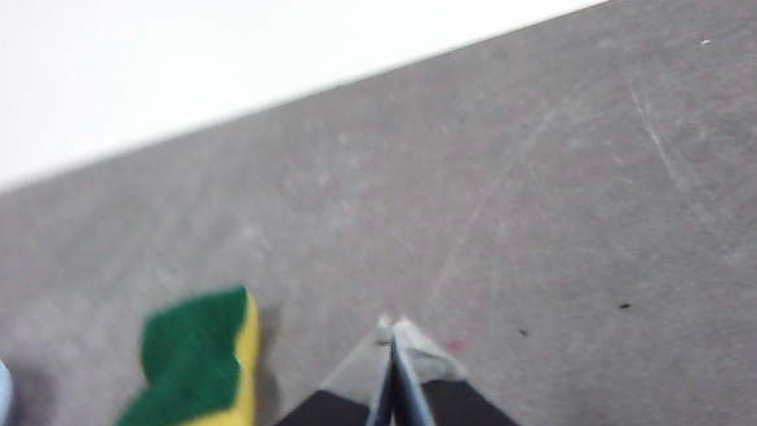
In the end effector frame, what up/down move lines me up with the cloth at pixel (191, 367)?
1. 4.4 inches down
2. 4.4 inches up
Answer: 1.
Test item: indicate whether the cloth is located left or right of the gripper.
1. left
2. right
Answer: 1.
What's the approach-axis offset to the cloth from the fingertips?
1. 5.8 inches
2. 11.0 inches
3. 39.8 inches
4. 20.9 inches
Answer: 1.
